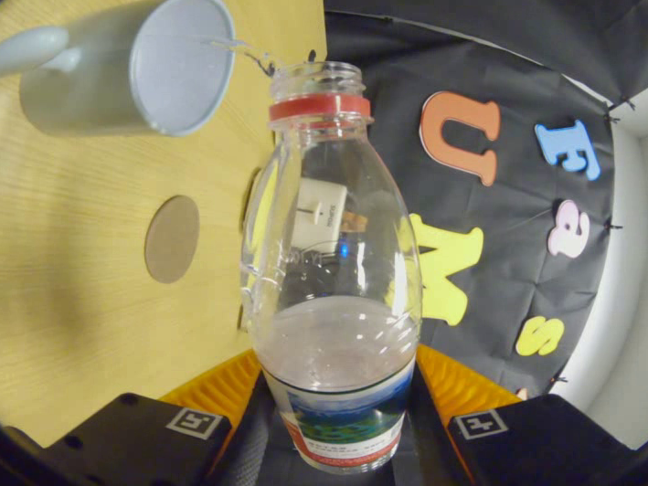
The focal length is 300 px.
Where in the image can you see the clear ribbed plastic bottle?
(332,273)

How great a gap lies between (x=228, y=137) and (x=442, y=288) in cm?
79.0

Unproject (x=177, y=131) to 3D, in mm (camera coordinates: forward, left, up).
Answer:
(114, 66, 56)

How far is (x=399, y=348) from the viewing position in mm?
92

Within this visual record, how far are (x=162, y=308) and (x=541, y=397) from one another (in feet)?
1.28

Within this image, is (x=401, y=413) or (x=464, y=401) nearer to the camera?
(x=464, y=401)

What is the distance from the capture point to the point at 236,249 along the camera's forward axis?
0.56m

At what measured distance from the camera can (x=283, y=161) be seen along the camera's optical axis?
0.09 meters

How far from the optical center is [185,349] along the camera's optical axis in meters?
0.41

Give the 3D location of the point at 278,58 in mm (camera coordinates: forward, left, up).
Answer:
(470, 95, 407)

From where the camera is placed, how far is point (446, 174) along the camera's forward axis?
86.9 cm

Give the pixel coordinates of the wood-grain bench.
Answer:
(21, 254)

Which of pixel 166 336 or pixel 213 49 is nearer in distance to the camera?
pixel 213 49

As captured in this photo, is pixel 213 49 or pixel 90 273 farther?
pixel 90 273

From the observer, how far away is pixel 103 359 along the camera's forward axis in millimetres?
221

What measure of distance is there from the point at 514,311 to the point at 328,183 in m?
1.14

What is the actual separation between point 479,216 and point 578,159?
68.3cm

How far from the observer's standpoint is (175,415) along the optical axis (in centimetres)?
7.0

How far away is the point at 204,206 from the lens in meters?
0.40

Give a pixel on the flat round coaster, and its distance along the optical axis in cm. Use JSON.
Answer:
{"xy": [173, 238], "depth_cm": 33.8}
